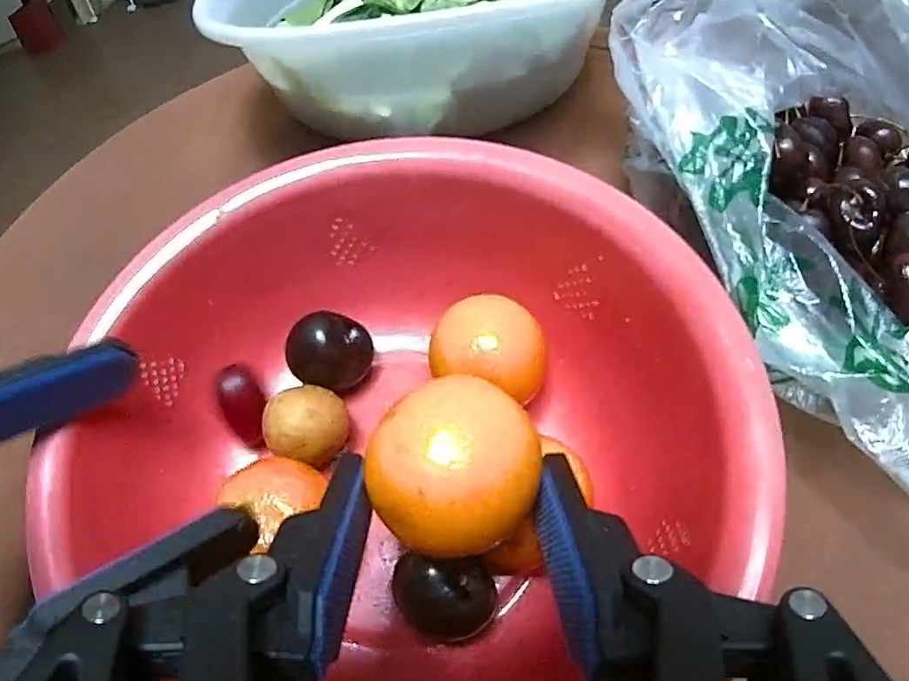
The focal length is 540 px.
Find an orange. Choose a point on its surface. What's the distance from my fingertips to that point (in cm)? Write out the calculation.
Where the fingertips would meet: at (452, 480), depth ≈ 12.9 cm
Orange: at (453, 462), depth ≈ 10.1 cm
Forward = object depth − fingertip depth = 10.1 − 12.9 = -2.8 cm
Right of the fingertips ≈ 0.0 cm
Down from the fingertips ≈ -1.1 cm
Total distance = √(forward² + right² + down²) = √((-2.8)² + 0.0² + (-1.1)²) = 3.0 cm
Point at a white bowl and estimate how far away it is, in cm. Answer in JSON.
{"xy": [478, 68], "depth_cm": 19.9}
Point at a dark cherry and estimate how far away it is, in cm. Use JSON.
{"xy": [444, 597], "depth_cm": 12.2}
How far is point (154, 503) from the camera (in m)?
0.142
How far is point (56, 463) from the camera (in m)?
0.117
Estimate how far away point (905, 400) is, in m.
0.110
